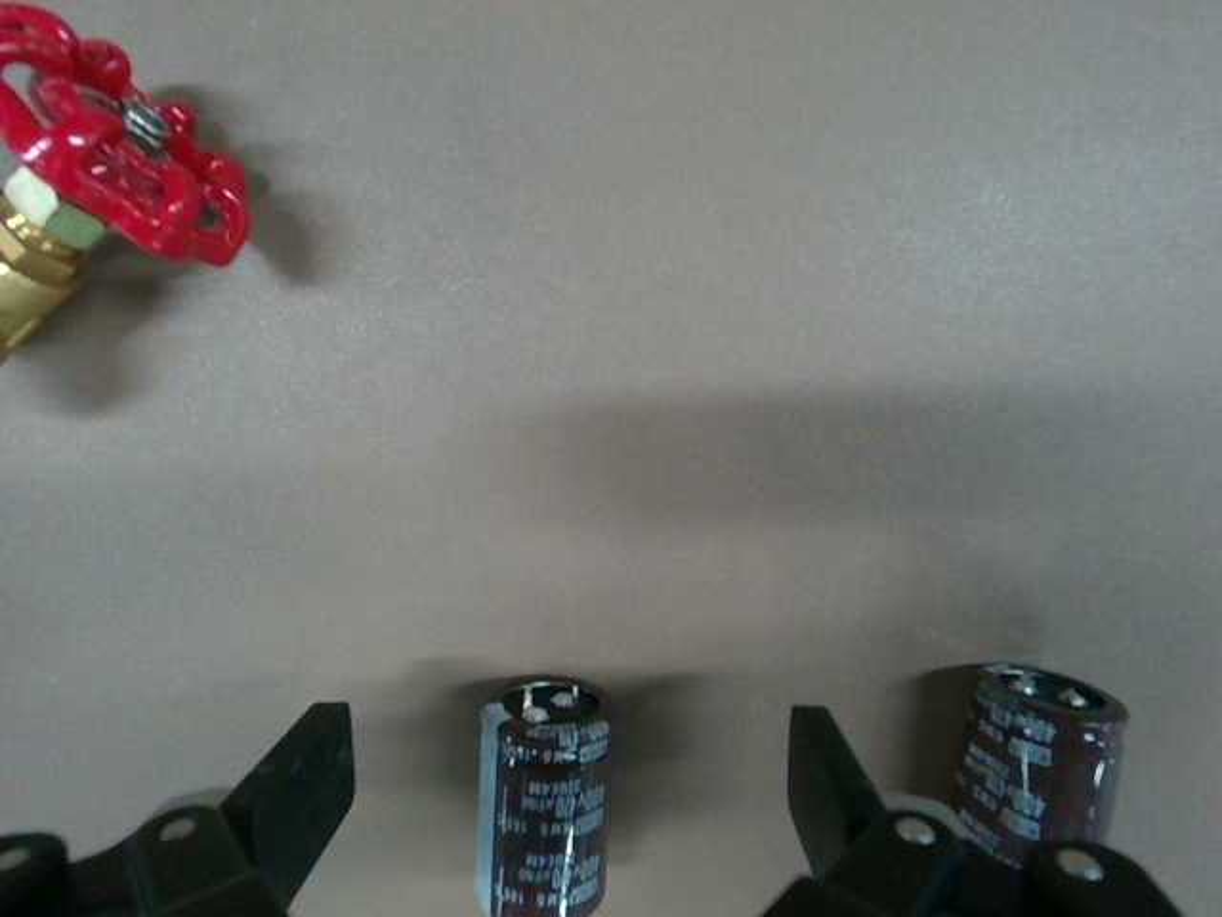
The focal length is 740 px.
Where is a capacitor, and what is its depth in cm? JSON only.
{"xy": [545, 765], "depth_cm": 15.3}
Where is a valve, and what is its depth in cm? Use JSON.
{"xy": [107, 157], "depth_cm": 12.3}
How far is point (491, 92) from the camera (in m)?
0.162
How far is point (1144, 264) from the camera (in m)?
0.169
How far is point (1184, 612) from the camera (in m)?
0.180
